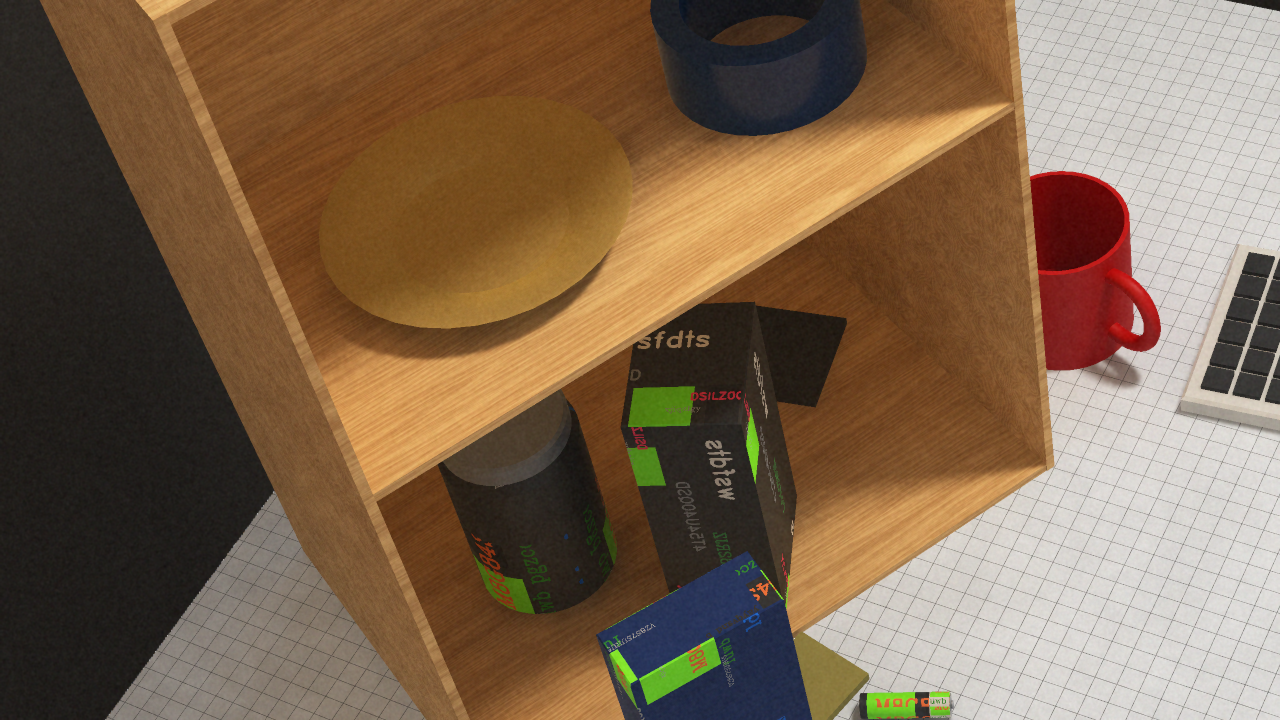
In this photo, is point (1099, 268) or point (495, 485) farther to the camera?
point (1099, 268)

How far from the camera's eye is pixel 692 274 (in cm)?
117.5

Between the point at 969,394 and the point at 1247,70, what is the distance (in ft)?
1.085

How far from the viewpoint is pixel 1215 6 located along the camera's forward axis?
5.470ft

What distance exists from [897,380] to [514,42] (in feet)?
1.130

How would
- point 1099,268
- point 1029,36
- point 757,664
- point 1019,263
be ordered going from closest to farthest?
point 757,664 → point 1019,263 → point 1099,268 → point 1029,36

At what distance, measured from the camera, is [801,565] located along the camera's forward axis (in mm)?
1416

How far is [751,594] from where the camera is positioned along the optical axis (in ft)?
3.929

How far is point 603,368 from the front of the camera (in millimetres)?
1544

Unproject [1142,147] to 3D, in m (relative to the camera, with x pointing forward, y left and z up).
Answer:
(1.593, -0.330, 0.140)

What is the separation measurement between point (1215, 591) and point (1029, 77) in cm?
44.1

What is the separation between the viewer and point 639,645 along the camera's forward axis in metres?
1.190

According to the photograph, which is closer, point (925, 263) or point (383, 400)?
point (383, 400)

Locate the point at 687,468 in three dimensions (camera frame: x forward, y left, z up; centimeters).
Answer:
(129.9, -2.5, -5.8)

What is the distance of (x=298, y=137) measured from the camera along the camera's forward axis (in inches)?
50.89

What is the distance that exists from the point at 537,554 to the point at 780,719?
7.54 inches

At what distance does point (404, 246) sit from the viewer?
1218 mm
